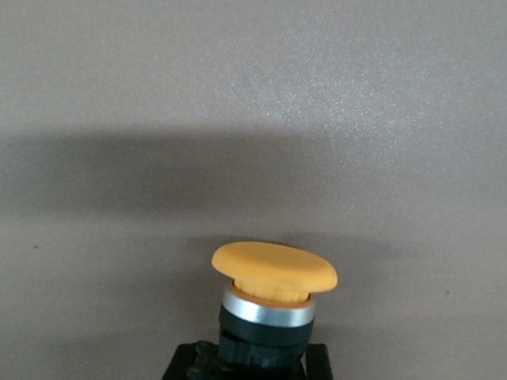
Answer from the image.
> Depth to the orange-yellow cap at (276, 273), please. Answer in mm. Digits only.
133
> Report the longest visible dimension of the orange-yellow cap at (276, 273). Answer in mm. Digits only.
38
